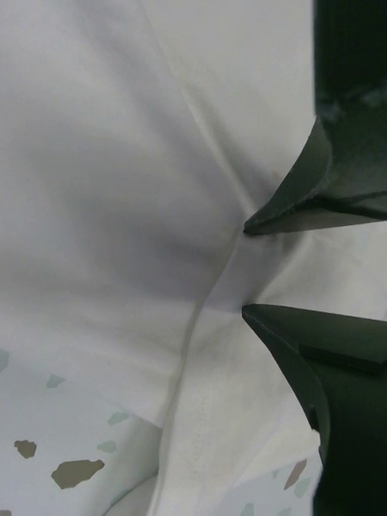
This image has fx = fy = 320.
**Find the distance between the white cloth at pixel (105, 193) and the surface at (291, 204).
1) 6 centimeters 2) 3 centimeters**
1

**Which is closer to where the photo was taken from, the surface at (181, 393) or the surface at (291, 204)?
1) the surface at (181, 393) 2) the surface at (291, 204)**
2

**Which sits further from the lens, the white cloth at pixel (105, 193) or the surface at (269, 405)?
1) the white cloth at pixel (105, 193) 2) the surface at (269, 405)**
2

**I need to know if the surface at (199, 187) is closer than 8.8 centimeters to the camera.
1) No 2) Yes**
1

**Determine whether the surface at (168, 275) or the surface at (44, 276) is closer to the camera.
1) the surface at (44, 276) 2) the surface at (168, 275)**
1

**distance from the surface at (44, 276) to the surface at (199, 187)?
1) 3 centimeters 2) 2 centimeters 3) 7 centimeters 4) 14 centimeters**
3

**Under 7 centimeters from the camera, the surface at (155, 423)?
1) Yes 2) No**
2

